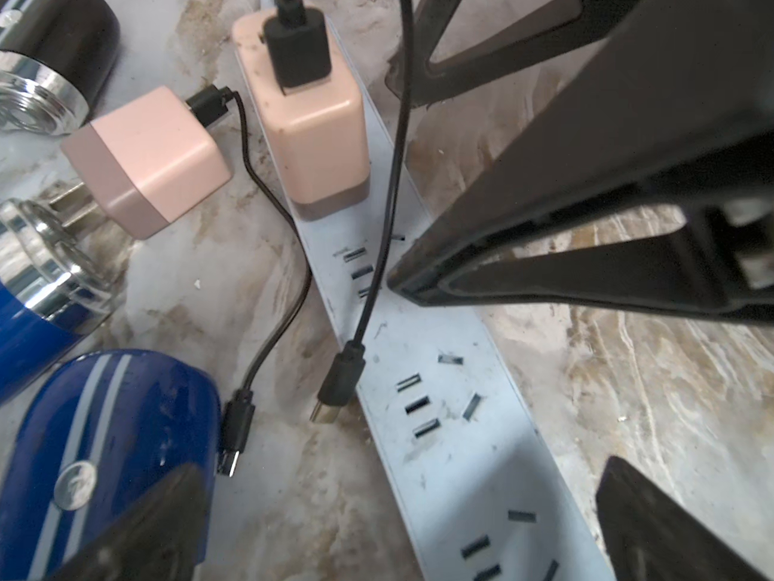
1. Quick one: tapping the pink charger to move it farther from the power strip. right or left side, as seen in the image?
right
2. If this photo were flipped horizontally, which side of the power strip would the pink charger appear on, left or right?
right
